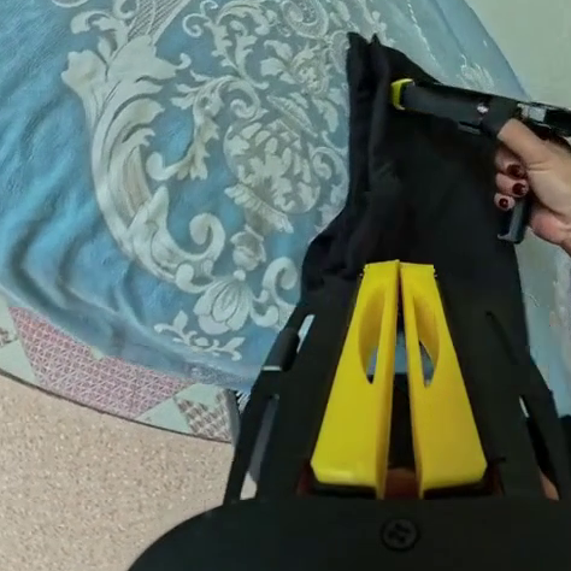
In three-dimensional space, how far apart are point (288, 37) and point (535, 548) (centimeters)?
around 34.7cm
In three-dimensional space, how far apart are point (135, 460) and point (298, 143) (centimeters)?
around 65.2cm
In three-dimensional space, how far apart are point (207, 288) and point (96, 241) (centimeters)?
around 6.3cm
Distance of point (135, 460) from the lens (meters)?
around 0.605m
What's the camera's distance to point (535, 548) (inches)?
around 1.4in
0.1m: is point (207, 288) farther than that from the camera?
yes
